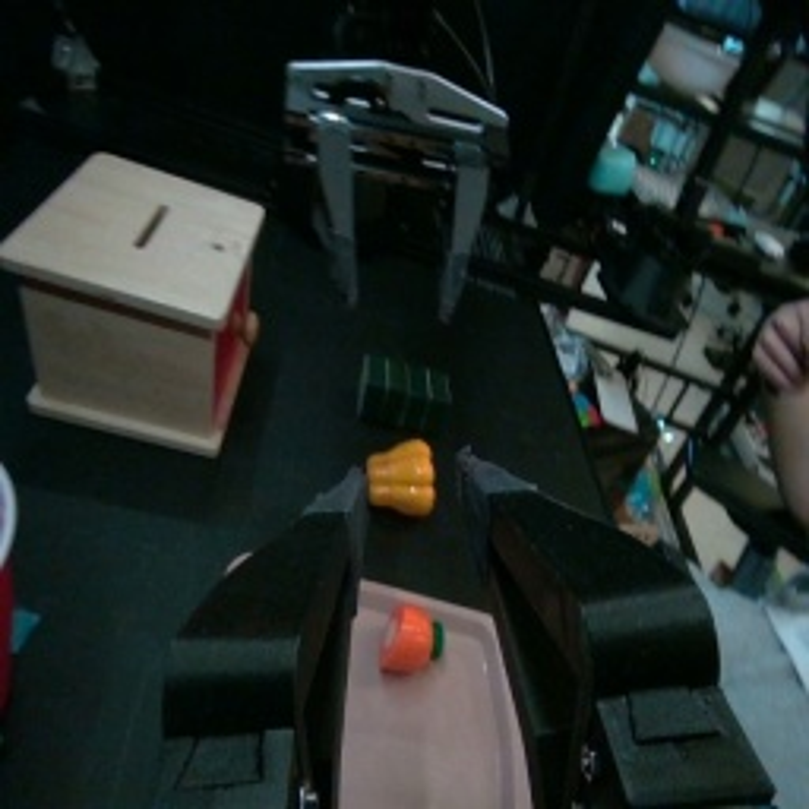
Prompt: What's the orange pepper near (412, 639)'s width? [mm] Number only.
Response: 40

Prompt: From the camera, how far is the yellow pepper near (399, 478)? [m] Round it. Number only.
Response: 0.41

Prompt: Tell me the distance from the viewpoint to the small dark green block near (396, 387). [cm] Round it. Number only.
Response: 47

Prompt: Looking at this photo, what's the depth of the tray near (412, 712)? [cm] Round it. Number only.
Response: 33

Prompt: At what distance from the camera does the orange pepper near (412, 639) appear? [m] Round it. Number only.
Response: 0.33

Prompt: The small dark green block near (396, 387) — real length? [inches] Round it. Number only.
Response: 4

